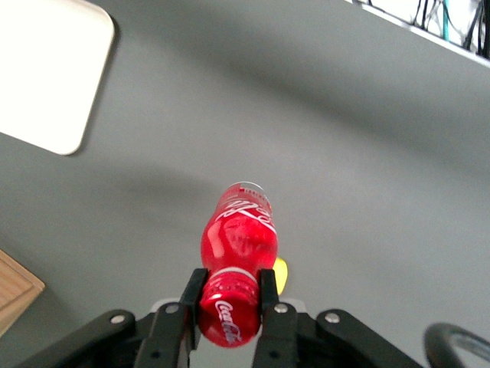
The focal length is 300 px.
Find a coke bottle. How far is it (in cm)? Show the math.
Pixel: (239, 243)
Opposite edges: (203, 263), (271, 266)
Apparent size = √((271 - 203)² + (266 - 263)²) = 68 px
Physical size ≈ 3.6 cm
Depth = focal length × physical size / apparent size = 300 × 3.6 / 68 = 15.9 cm
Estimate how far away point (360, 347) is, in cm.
8.5
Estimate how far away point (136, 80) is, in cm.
53.0
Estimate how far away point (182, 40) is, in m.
0.52
